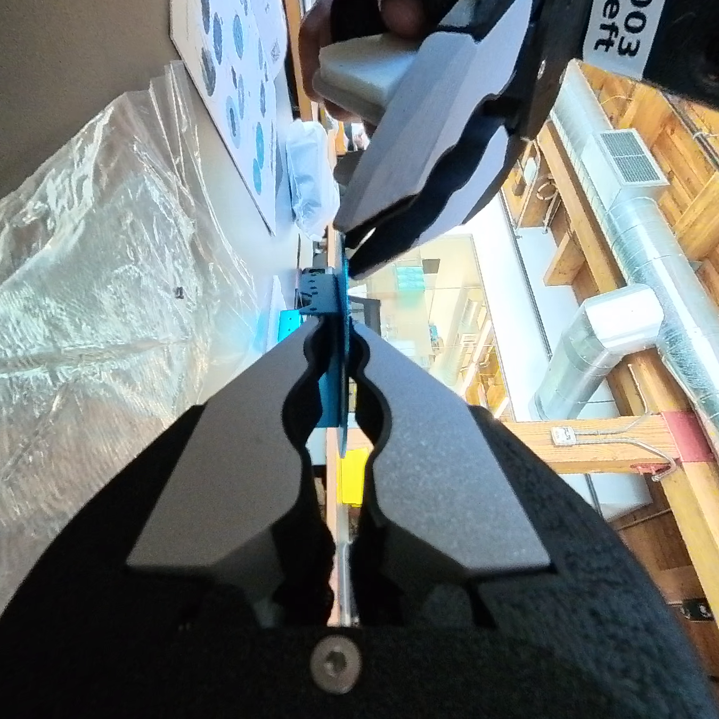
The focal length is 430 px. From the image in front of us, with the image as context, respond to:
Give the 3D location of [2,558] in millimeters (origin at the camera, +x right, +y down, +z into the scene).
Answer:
(-102, 57, 117)

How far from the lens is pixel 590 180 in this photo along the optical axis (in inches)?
139.20

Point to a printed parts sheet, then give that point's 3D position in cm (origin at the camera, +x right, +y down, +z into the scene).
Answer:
(230, 50), at (-11.4, -26.9, 37.7)

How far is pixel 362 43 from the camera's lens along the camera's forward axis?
149 millimetres

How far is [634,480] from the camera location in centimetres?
413.4

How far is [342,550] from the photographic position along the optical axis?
1.411m

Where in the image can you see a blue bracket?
[328, 401]

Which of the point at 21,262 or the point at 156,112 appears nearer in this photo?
the point at 21,262

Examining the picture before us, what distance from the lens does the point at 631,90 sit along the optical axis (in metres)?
3.953

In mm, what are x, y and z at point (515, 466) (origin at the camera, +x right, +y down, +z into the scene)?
(29, 20, 81)

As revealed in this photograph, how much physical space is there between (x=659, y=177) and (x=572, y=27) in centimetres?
385.2

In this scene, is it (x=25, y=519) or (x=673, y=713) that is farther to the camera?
(x=25, y=519)

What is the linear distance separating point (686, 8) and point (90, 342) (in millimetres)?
253

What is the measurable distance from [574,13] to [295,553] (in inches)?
8.63

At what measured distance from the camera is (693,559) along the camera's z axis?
2.616 metres

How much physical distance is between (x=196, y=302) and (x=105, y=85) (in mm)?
121

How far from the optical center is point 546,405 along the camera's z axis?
4.056 meters

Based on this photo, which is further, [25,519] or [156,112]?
[156,112]

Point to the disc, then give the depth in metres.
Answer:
(345, 299), 0.121 metres

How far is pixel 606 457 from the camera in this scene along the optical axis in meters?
2.703
